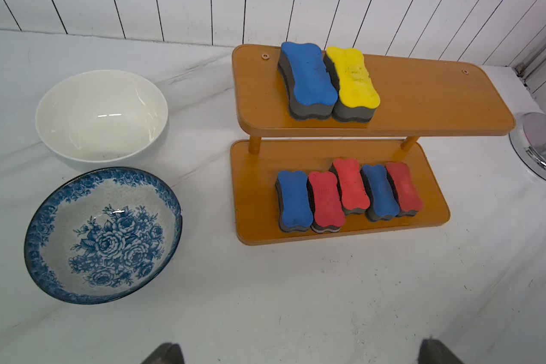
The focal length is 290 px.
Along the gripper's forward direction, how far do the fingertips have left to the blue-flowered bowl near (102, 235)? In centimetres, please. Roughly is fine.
approx. 17 centimetres
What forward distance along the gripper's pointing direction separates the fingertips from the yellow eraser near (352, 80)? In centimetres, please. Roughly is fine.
approx. 20 centimetres
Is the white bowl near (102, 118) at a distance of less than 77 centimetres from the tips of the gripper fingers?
yes
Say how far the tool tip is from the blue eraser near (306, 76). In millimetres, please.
approx. 197 millimetres
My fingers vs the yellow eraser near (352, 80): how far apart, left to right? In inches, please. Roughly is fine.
2 inches to the right
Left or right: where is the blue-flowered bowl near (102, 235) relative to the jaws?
left
